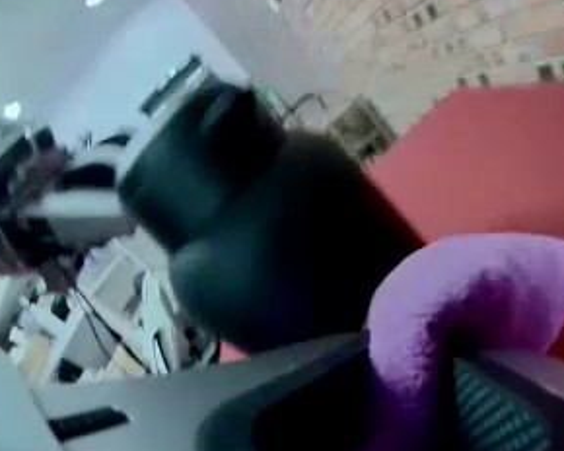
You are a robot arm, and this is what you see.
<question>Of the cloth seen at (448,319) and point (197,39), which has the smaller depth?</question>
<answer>the cloth seen at (448,319)</answer>
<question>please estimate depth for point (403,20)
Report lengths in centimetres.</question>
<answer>71.6 cm</answer>
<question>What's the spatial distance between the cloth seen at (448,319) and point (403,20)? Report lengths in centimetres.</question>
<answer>96.3 cm</answer>
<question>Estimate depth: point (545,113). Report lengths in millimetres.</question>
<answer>214 mm</answer>
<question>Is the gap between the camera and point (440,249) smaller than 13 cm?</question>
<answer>yes</answer>
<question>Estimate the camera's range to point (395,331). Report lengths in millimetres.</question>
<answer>89 mm</answer>
